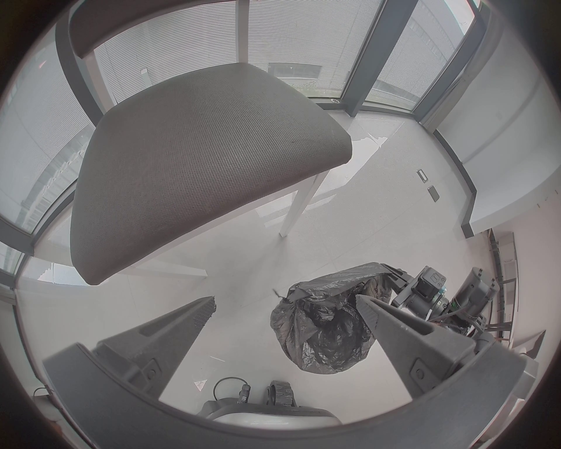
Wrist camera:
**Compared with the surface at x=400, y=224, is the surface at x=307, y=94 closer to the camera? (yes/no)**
no

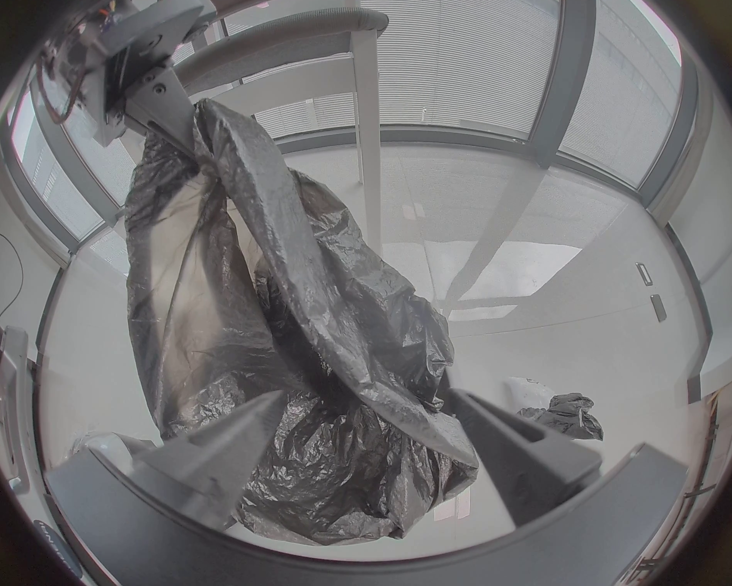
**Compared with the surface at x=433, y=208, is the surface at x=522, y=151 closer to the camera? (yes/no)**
no

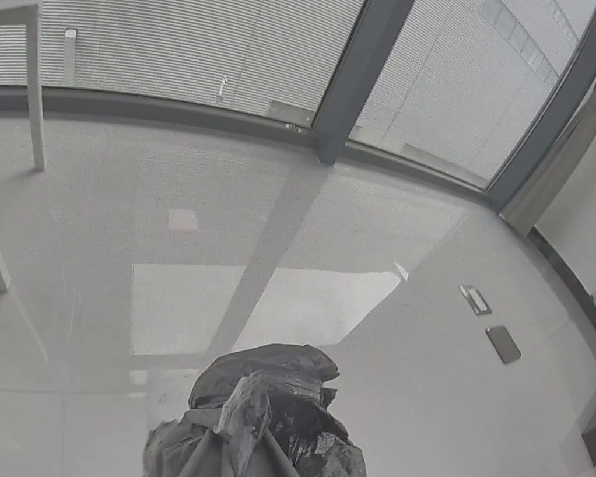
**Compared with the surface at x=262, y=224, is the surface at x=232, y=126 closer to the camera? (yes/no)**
no

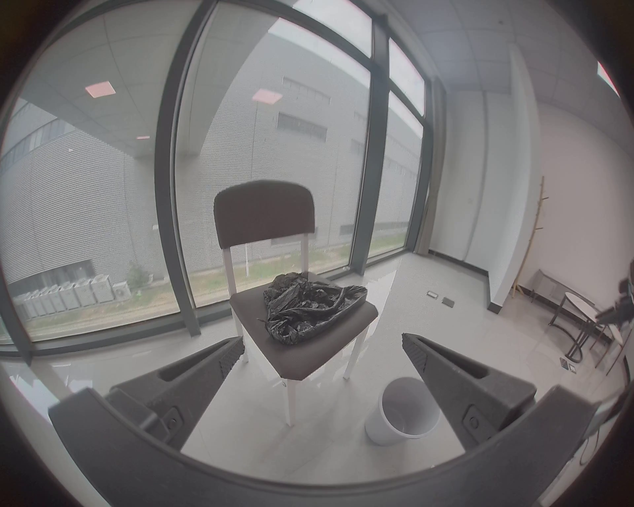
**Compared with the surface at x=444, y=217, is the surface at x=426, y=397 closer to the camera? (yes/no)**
yes

